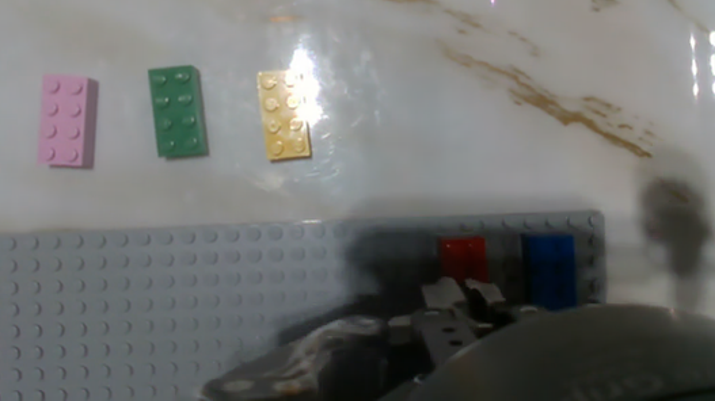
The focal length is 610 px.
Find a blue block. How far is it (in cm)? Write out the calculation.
Pixel: (548, 270)
Opposite edges: (525, 273), (575, 270)
Size in the image = sqrt((575 - 525)^2 + (273 - 270)^2) = 50 px
True size: about 1.7 cm
Depth = focal length * true size / size in the image = 610 * 1.7 / 50 = 20.7 cm
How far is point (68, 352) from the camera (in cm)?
22.4
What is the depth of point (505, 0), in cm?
23.4
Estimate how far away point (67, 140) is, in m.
0.219
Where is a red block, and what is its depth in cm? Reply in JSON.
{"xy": [463, 258], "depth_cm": 22.2}
